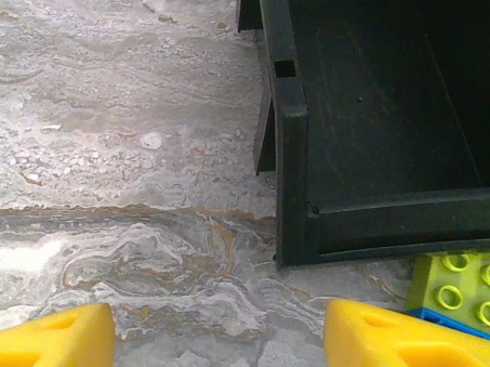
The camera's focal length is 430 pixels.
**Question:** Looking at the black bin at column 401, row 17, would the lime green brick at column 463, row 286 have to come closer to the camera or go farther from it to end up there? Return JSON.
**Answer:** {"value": "farther"}

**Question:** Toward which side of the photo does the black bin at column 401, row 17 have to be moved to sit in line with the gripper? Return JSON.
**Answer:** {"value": "left"}

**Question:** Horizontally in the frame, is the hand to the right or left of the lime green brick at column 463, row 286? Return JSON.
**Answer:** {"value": "left"}

